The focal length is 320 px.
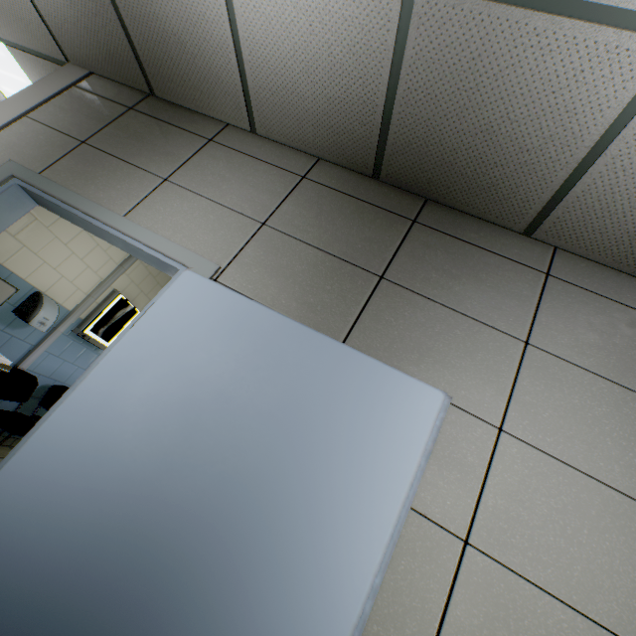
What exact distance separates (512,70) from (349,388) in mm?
1525

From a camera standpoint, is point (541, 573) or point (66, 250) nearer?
point (541, 573)

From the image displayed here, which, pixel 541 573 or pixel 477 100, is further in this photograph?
pixel 477 100

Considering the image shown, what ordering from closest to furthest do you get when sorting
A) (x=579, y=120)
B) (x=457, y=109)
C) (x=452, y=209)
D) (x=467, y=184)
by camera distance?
(x=579, y=120) < (x=457, y=109) < (x=467, y=184) < (x=452, y=209)

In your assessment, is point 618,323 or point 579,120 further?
point 618,323

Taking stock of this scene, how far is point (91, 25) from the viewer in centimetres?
236

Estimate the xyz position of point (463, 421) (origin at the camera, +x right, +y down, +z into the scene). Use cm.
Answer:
(67, 48, 146)

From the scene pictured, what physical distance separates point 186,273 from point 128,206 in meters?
0.81

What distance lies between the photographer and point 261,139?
93.7 inches

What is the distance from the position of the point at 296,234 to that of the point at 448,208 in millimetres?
1000

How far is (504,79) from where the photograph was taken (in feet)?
4.59

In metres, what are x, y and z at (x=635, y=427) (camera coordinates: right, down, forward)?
(1.44, 0.50, 1.44)

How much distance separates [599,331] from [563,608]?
1247mm

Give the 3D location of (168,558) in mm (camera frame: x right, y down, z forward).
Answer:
(-514, 828, 1093)

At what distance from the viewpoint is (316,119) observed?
2.03 m

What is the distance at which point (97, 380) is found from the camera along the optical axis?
1.45m

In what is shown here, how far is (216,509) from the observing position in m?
1.16

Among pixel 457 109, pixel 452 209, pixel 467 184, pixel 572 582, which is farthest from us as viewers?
pixel 452 209

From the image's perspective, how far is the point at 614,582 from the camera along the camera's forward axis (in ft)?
3.91

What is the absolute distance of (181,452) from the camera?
126 centimetres

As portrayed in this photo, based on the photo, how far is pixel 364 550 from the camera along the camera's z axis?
1.06 m

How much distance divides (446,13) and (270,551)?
2189mm

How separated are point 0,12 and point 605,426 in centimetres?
532
